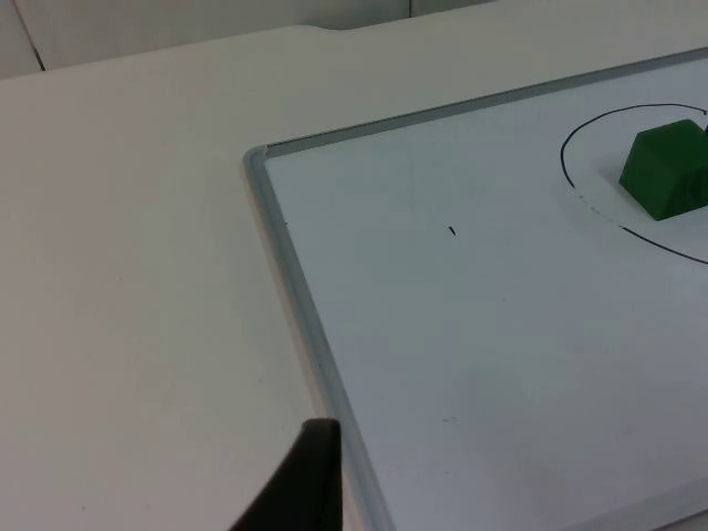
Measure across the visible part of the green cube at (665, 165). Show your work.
Actual span ~ 6.7 cm
Endpoints: (655, 129), (679, 214)
Apparent span = sqrt((679 - 655)**2 + (214 - 129)**2) = 88 px
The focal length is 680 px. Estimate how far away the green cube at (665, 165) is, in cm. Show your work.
Distance = focal length * actual span / apparent span = 680 * 6.7 / 88 = 51.8 cm
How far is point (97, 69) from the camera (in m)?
0.684
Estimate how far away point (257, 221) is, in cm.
53.6
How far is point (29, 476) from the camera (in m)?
0.399
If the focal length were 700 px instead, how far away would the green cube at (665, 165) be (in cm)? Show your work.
Distance = focal length * actual span / apparent span = 700 * 6.7 / 88 = 53.3 cm
